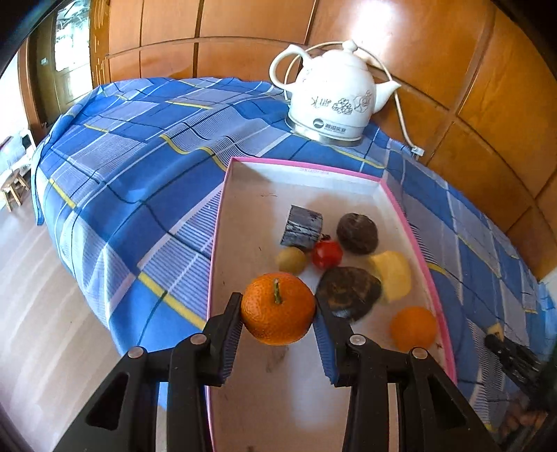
Looking at the point at (201, 89) and the point at (355, 343), what sits nearer the lens is the point at (355, 343).
The real-world distance between the point at (201, 89) and the point at (355, 343) is approximately 64.6 cm.
In camera coordinates, the point at (384, 113) has a depth of 40.3 cm.
From where the picture was taken, the point at (339, 173) is about 23.1 cm away.
The point at (443, 258) lies at a distance from the point at (332, 333) of about 26.0 cm.
The image puts the point at (443, 258) at a depth of 23.1 cm.
